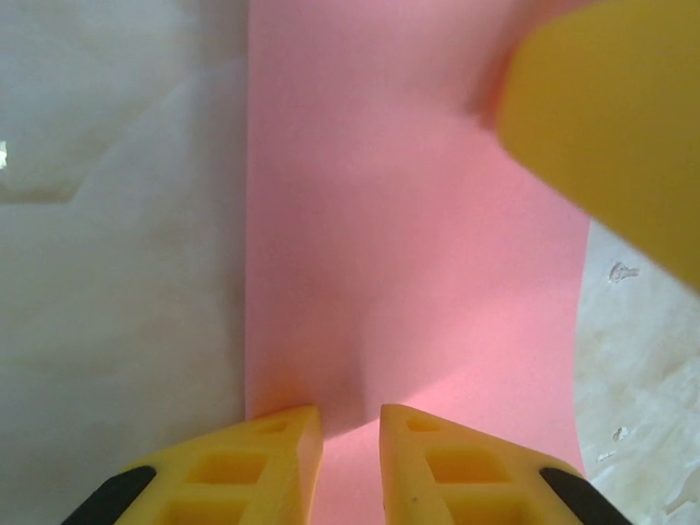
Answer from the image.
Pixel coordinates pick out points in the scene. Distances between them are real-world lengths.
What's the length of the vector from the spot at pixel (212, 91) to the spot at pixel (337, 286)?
41 mm
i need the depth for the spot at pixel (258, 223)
73 mm
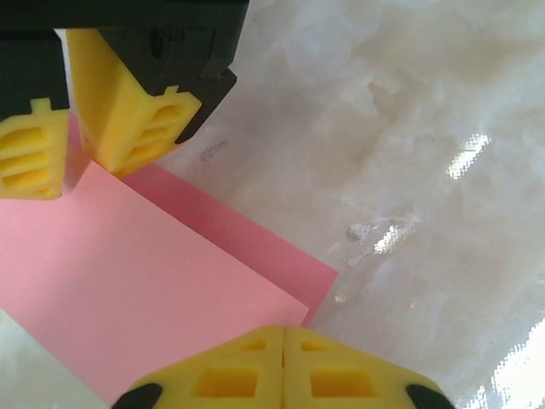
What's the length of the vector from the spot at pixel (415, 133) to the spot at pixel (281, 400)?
117 mm
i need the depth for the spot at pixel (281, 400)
62 mm
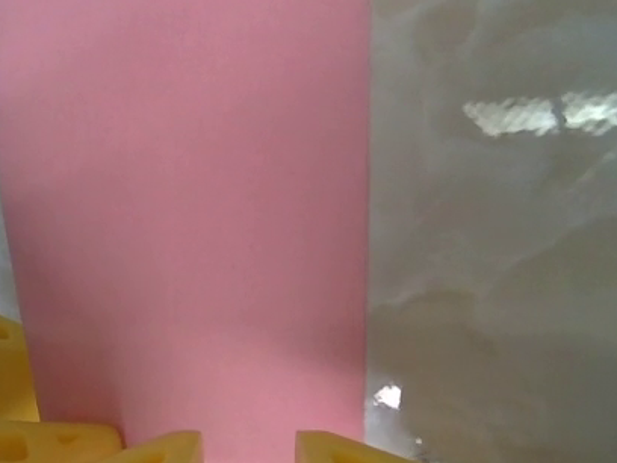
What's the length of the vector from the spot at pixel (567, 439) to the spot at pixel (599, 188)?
33 mm
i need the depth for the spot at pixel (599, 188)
73 mm
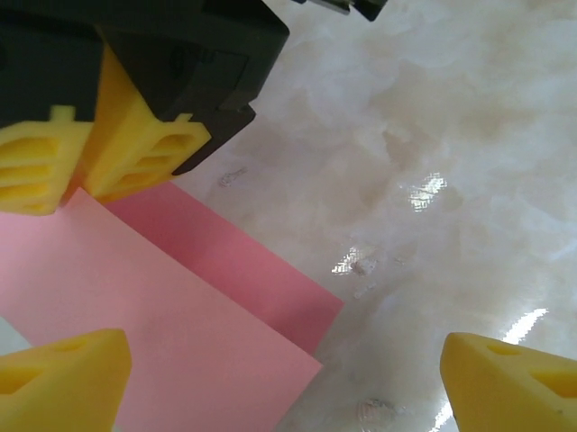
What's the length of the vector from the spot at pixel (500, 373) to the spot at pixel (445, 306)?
74 mm
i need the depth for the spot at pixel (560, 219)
142 mm
